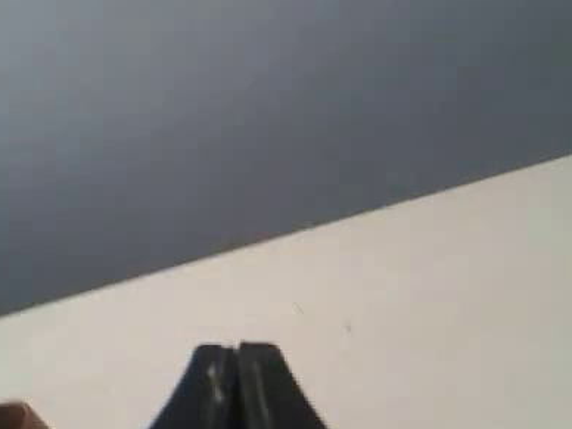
How far does the camera sit from the spot at (532, 34)? -> Close to 879mm.
I'd like the distance from the camera to the spot at (524, 162). -> The depth is 955mm.
What distance separates the spot at (39, 148) from the spot at (249, 223)? -> approx 300mm
Is the spot at (39, 148) nearer the camera than the spot at (103, 376), or is it the reverse? -> I'd say the spot at (103, 376).
